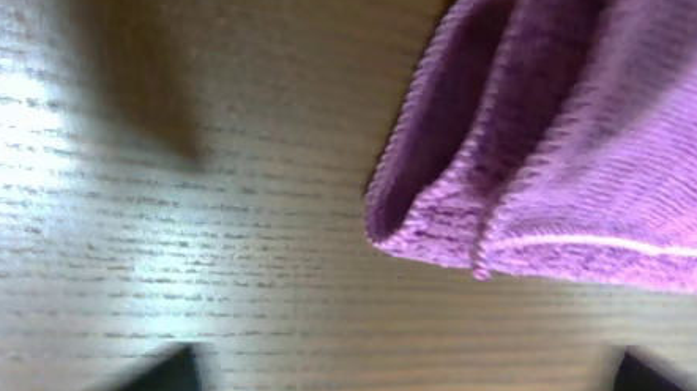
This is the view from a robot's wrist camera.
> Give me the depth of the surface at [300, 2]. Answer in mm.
103 mm
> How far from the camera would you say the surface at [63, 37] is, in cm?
9.6 cm
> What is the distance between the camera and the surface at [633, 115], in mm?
117 mm
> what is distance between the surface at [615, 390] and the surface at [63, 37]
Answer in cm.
11.2 cm
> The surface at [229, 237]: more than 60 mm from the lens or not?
Yes
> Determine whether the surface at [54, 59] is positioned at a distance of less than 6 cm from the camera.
No
